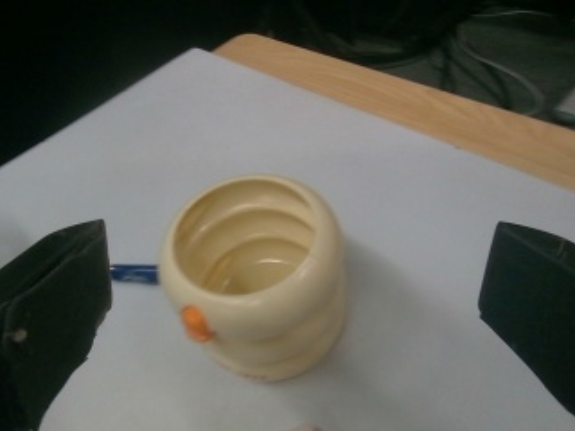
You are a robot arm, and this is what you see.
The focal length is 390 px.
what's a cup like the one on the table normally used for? Holding drinks
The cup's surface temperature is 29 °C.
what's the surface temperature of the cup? The cup's surface temperature is 29 °C.
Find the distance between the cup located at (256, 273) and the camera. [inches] approx. 11.4 inches
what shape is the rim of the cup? The rim of the cup is round.
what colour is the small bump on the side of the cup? The small bump is orange.
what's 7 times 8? 7 times 8 is 56.
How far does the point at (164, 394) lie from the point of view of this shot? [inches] approx. 10.0 inches
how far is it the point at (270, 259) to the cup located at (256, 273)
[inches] approx. 0.6 inches
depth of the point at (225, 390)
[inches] approx. 9.9 inches
